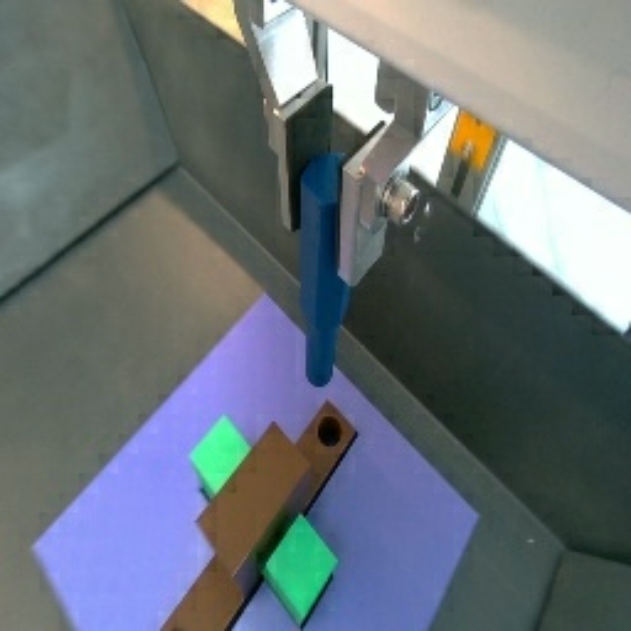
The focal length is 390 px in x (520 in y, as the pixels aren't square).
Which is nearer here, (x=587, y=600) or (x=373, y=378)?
(x=587, y=600)

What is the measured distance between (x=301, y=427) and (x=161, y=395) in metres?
0.152

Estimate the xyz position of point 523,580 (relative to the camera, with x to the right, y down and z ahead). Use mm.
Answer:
(182, 168, 322)

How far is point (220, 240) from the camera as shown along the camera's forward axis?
0.464m

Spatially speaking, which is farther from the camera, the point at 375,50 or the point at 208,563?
the point at 208,563

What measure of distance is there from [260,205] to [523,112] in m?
0.391

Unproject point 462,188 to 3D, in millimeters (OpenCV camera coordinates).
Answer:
(129, -80, 322)

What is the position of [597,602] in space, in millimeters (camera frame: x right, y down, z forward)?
(220, 164, 291)

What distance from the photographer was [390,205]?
111 mm

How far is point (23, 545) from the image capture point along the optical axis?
313mm

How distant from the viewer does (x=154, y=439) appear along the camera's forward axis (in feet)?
0.990

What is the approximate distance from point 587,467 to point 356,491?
18.3 centimetres

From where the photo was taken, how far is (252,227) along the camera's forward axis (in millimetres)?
462

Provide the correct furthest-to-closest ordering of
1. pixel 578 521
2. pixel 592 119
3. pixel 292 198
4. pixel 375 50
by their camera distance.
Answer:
pixel 578 521, pixel 292 198, pixel 375 50, pixel 592 119

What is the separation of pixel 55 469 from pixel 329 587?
254 millimetres

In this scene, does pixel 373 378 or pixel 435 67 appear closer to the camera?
pixel 435 67

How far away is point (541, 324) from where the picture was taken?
0.287m

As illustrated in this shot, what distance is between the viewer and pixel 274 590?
0.822 feet

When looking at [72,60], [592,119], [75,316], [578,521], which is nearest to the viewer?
[592,119]

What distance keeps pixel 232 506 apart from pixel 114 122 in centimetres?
41.4

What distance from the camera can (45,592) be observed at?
300 mm

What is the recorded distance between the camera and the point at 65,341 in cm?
39.4

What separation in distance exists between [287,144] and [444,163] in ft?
0.776
